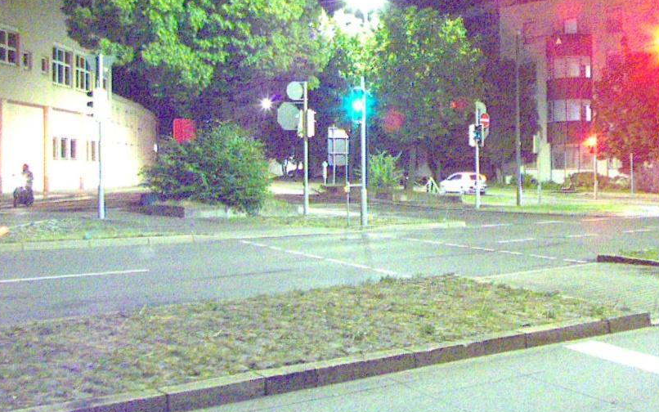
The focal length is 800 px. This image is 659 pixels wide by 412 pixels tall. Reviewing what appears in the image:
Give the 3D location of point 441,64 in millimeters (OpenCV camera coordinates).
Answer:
(5260, -6553, 39412)

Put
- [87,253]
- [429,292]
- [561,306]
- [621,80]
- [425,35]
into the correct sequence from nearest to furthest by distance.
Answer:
1. [561,306]
2. [429,292]
3. [87,253]
4. [425,35]
5. [621,80]

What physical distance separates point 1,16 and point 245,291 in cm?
3889

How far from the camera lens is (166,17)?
2197 cm

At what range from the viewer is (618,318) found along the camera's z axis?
8.06m

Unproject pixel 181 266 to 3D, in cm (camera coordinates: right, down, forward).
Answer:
(-205, 81, 1100)

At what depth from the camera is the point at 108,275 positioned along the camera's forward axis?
33.3 feet

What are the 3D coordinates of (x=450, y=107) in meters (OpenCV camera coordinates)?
(5.90, -4.76, 41.15)

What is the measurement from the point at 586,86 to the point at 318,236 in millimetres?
54727

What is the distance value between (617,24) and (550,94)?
305 inches

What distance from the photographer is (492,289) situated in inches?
344

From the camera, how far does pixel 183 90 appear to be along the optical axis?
2217cm

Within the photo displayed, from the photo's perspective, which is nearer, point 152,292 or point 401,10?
point 152,292

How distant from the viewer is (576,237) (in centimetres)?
1765

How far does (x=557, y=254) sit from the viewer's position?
46.6 feet

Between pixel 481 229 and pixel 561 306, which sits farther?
pixel 481 229

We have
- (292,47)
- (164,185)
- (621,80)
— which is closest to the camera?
(164,185)

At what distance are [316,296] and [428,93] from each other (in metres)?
33.7

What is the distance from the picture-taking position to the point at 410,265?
475 inches

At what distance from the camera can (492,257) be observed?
530 inches

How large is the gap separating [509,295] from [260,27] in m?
16.0

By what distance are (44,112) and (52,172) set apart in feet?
12.8

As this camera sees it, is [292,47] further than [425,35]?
No
